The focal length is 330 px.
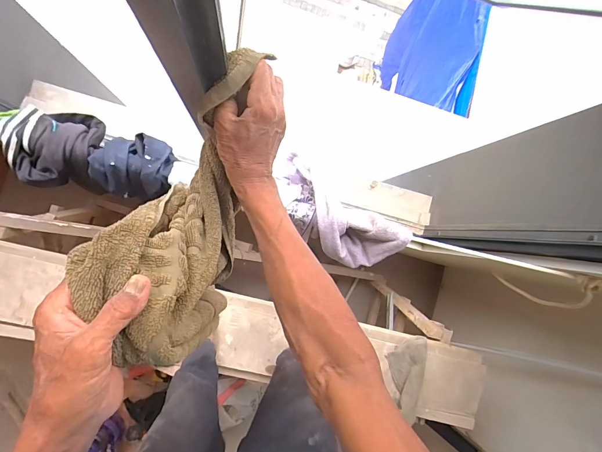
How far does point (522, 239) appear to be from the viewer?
0.829 meters

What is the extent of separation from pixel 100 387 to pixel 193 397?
0.521 metres

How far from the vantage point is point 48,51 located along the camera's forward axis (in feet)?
3.770

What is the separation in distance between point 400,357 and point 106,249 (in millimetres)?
1118

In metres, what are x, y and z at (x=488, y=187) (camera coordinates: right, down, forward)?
(0.591, -0.122, 1.038)

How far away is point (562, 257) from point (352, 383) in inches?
25.85

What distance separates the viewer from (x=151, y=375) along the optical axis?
74.50 inches

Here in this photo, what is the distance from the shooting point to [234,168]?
35.2 cm

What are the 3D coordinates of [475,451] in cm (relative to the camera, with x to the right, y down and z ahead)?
(71.8, 92.7, 135.3)

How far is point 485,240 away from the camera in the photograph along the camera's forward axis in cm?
96.9

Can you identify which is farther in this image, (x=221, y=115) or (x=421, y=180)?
(x=421, y=180)

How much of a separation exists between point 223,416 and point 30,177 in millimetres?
1390

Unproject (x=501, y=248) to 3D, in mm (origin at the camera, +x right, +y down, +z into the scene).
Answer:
(555, 63, 911)

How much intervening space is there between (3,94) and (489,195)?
61.18 inches

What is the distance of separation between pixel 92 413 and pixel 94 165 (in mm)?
752

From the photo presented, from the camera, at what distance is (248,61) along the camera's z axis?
0.321 meters

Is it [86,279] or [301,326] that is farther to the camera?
[301,326]

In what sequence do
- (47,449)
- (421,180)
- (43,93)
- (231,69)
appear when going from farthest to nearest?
(421,180) > (43,93) > (231,69) > (47,449)

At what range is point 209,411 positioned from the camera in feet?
2.302

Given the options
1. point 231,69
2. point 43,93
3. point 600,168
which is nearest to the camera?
point 231,69

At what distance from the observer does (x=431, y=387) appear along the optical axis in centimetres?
120.2

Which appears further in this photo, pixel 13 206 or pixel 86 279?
pixel 13 206

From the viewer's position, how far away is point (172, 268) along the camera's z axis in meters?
0.298
